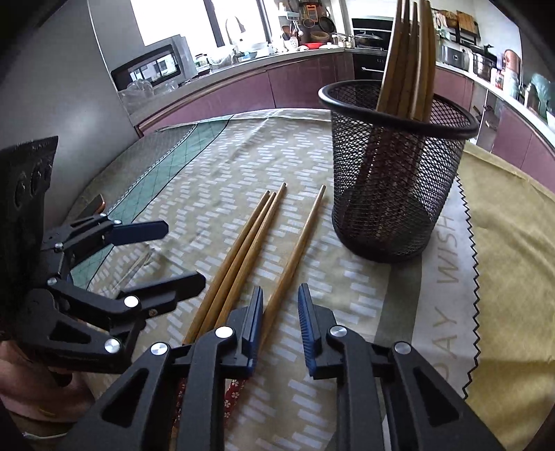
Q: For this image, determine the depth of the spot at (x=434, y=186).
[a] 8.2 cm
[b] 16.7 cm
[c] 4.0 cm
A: a
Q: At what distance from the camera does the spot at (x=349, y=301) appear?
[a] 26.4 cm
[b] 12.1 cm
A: b
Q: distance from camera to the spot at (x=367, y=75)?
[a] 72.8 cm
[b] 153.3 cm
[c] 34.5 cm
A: b
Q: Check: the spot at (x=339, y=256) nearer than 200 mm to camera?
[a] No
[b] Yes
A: b
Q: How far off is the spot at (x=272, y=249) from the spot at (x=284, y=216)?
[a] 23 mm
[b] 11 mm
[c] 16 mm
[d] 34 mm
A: d
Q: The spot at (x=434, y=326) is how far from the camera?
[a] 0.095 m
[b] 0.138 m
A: a
